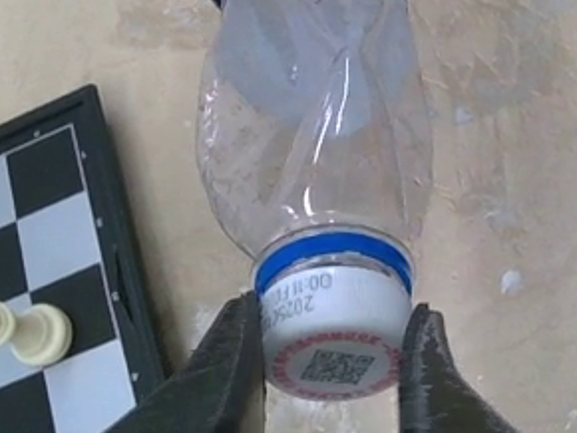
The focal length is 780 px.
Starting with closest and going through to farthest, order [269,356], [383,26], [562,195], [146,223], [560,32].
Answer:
[269,356]
[383,26]
[562,195]
[560,32]
[146,223]

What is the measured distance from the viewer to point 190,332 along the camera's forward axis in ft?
1.13

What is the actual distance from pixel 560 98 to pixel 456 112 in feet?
0.15

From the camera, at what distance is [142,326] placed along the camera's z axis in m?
0.33

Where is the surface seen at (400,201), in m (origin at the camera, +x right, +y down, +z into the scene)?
(0.023, -0.003, 0.153)

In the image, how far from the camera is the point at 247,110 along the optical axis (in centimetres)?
17.0

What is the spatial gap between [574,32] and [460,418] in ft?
0.92

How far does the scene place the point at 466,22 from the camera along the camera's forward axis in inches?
13.56

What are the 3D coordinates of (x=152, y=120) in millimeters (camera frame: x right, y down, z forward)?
(-64, -47, 382)

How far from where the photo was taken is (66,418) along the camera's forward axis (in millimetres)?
328

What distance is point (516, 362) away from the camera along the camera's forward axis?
11.65 inches

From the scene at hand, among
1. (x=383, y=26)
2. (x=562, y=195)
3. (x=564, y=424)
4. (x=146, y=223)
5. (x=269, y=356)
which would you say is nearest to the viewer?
(x=269, y=356)

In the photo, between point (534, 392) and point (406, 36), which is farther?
point (534, 392)

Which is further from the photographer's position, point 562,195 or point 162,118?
point 162,118

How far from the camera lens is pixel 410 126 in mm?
167

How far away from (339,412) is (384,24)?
0.617 feet

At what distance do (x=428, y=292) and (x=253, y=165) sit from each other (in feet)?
0.55

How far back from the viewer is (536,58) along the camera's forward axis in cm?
32.9

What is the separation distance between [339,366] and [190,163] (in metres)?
0.24

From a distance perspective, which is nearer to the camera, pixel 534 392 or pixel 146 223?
pixel 534 392

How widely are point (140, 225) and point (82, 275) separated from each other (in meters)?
0.04

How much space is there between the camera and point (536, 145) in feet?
1.04

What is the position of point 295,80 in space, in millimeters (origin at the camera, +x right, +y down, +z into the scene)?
(2, -28, 162)
